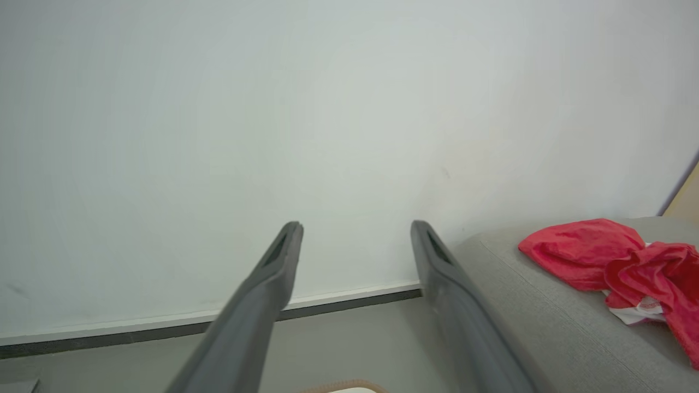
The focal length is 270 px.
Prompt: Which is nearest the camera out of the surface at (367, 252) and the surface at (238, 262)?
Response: surface at (238, 262)

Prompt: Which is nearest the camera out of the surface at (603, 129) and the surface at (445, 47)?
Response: surface at (445, 47)

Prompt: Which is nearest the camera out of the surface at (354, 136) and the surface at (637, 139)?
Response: surface at (354, 136)

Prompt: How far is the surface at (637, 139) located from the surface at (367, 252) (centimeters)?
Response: 103.9

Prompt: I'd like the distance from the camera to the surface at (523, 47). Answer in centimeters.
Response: 57.5

